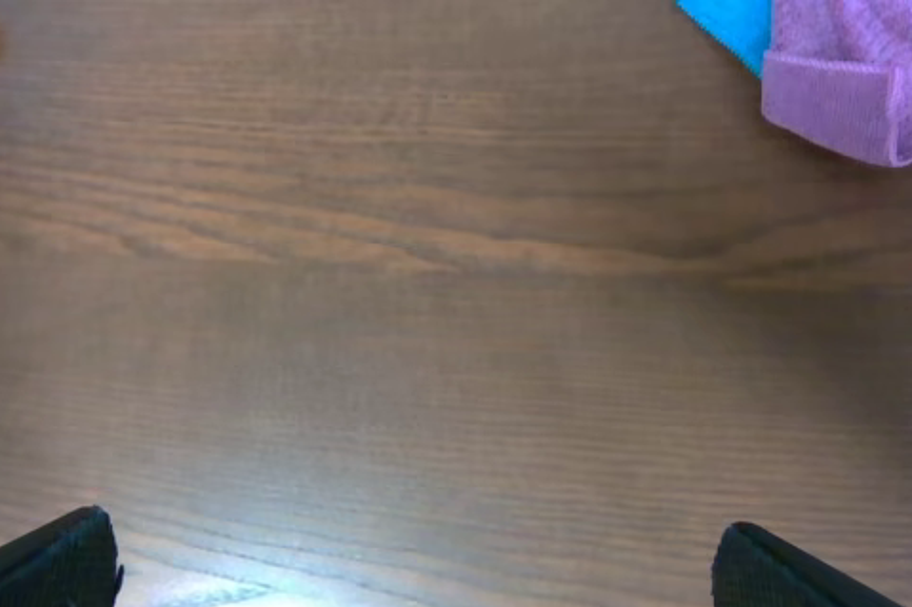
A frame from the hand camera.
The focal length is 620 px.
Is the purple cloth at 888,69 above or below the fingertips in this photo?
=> above
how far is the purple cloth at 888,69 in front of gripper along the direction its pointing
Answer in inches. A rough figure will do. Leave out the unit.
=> 10
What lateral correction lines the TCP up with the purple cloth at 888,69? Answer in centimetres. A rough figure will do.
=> right: 23
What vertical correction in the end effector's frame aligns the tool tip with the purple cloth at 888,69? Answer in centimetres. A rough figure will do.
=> up: 7
